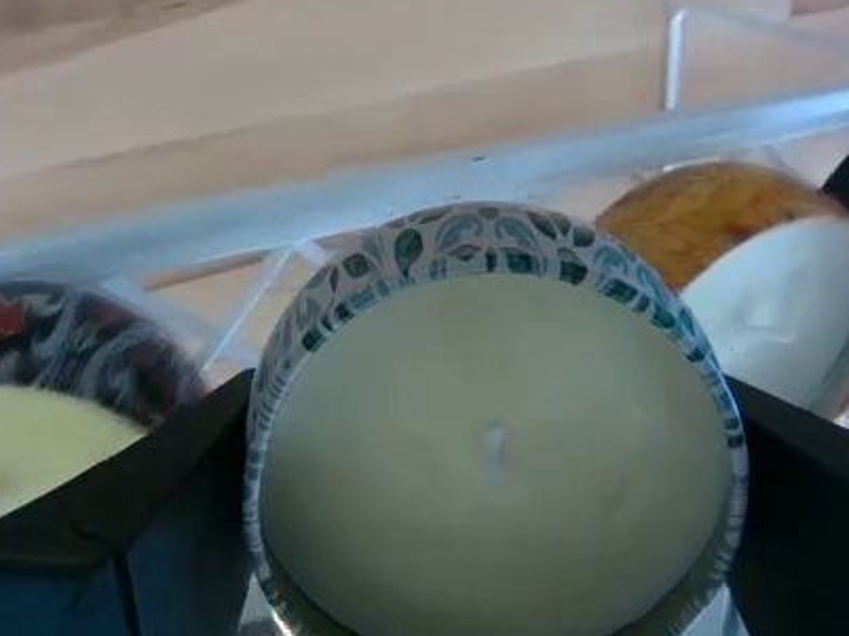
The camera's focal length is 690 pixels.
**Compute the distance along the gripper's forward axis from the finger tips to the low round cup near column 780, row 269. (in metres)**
About 0.026 metres

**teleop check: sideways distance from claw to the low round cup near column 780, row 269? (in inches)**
2.2 inches to the right

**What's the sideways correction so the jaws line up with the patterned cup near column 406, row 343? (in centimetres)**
1.3 centimetres to the left

